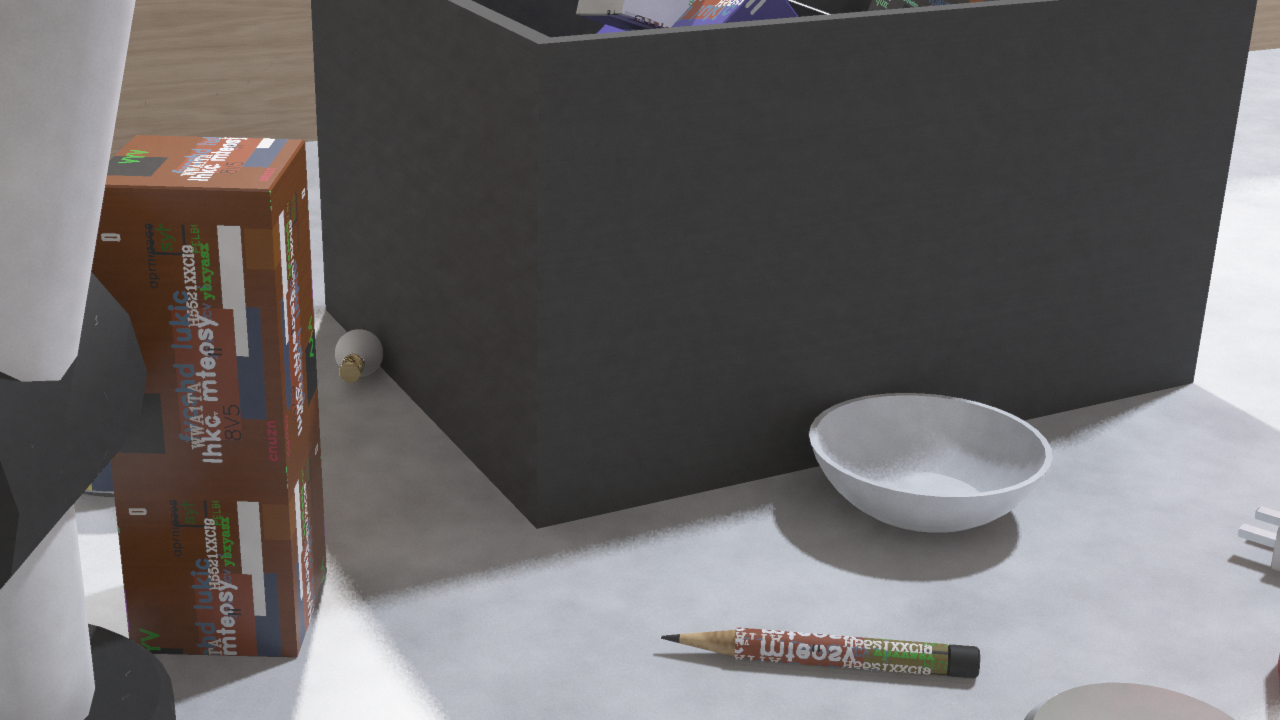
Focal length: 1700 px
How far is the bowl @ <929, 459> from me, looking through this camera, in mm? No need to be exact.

825 mm

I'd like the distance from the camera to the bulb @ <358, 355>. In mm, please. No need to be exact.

900 mm

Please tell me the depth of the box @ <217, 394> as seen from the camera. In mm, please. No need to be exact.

620 mm

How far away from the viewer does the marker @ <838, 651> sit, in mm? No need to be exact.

661 mm

